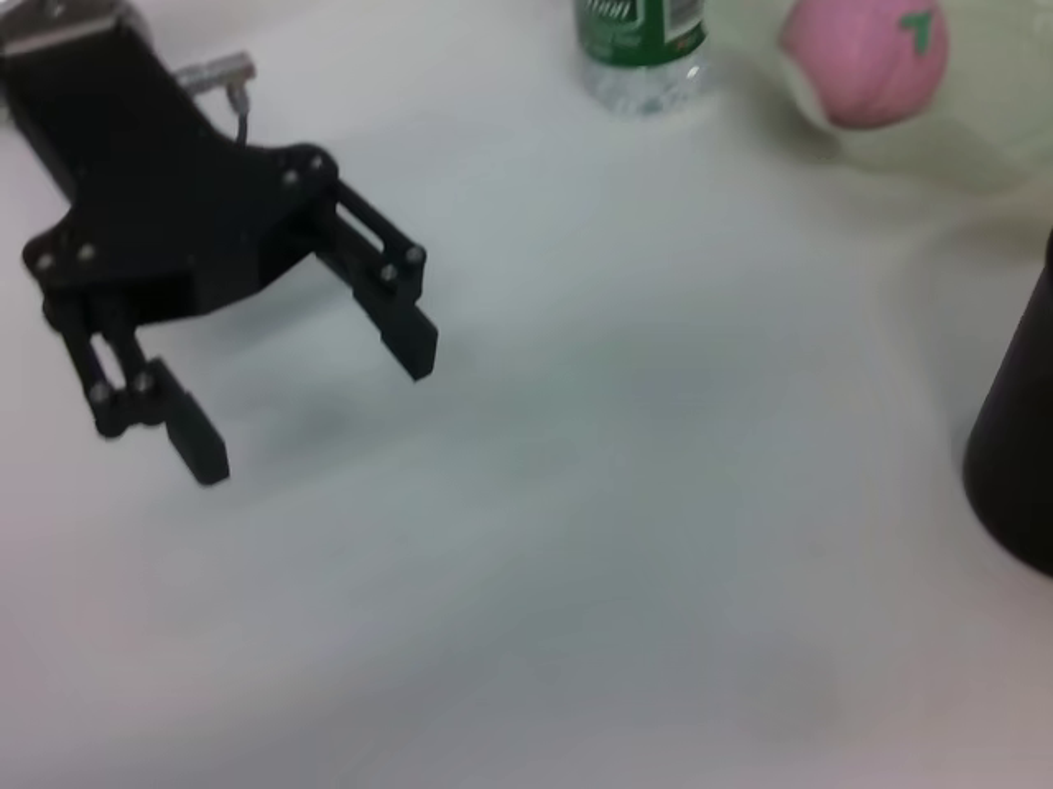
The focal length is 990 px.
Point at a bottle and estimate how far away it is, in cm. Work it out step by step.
Position in the image: (642, 45)
Endpoints: (583, 57), (705, 57)
Apparent span = 705 − 583 = 122 px
True span ≈ 5.4 cm
Depth = focal length × true span / apparent span = 990 × 5.4 / 122 = 43.8 cm
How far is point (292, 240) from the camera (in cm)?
29.8
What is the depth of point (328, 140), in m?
0.48
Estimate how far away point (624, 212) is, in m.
0.43
